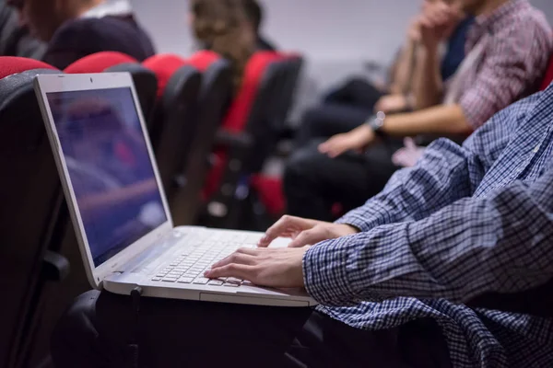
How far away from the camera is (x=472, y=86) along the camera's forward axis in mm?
1668

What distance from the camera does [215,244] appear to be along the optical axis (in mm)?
1079

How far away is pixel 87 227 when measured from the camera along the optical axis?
88 centimetres

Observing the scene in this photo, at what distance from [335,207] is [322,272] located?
1181 millimetres

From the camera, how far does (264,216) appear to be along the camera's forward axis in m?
3.12

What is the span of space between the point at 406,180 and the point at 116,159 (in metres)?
0.50

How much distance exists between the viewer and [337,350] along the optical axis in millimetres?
847

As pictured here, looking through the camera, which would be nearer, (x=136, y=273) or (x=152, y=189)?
(x=136, y=273)

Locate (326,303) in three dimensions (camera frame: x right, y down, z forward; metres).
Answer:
(0.07, 0.16, 0.82)

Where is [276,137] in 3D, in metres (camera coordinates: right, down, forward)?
(0.00, -0.24, 3.23)

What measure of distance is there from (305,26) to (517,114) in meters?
3.46

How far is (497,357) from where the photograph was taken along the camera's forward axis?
2.74ft

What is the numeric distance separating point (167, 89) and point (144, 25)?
347 centimetres

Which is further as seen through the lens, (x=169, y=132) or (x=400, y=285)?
(x=169, y=132)

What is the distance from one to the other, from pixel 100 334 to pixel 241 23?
2.28 metres

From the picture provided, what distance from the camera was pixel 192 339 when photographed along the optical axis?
0.85 meters

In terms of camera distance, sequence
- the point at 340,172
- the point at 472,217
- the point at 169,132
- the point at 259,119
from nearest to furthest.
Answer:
1. the point at 472,217
2. the point at 169,132
3. the point at 340,172
4. the point at 259,119

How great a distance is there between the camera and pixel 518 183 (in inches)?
28.9

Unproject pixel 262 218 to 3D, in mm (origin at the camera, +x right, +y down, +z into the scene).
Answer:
(-71, 171, 3078)

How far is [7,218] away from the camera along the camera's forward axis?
921mm

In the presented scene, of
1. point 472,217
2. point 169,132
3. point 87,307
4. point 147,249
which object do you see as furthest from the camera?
point 169,132

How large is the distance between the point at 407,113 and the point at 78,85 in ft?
4.37

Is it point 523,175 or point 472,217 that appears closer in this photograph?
point 472,217
